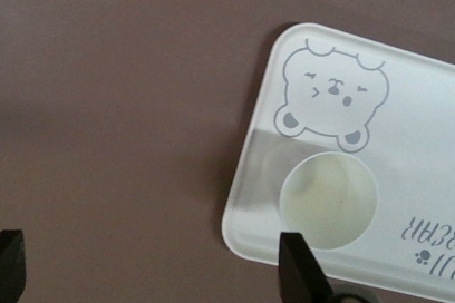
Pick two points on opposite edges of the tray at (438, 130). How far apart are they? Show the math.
True span ≈ 22.2 cm
Edge pixels: (363, 283), (428, 58)
Apparent span = √((428 - 363)² + (283 - 58)²) = 234 px
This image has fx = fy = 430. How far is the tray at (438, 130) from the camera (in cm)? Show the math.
Distance = focal length × true span / apparent span = 430 × 22.2 / 234 = 40.8 cm
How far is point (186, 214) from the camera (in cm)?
39.6
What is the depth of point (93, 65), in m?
0.375
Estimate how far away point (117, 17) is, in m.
0.373
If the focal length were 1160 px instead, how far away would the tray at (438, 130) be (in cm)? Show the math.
Distance = focal length × true span / apparent span = 1160 × 22.2 / 234 = 110.1 cm
